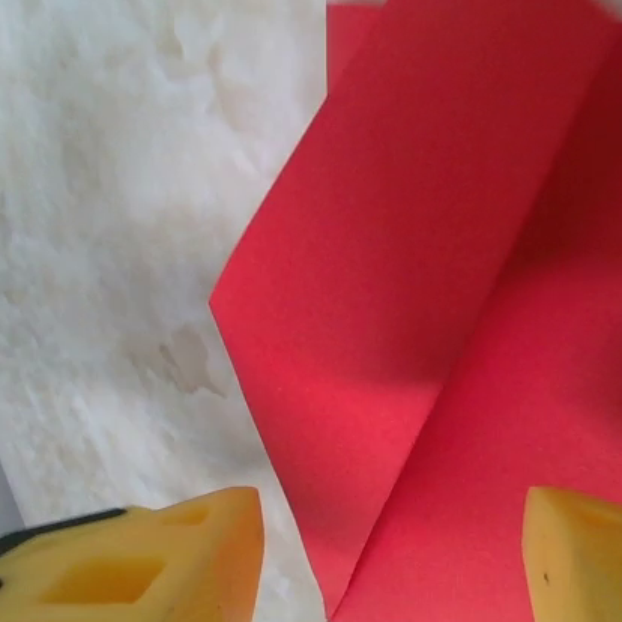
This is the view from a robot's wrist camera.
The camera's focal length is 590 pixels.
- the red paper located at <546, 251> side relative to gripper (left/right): right
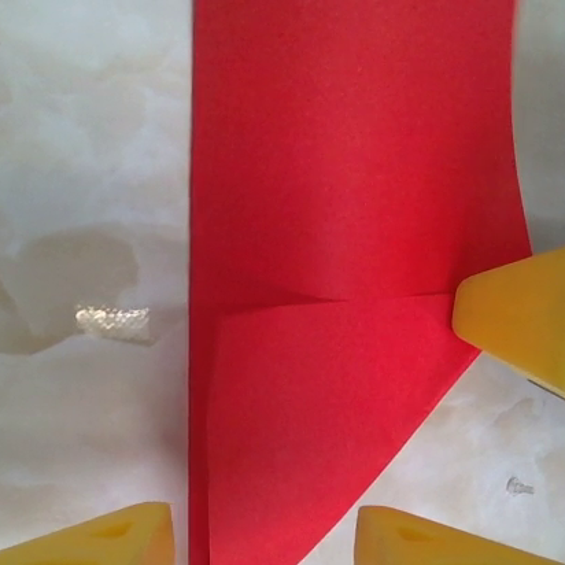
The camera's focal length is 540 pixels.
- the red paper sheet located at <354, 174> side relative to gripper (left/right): right
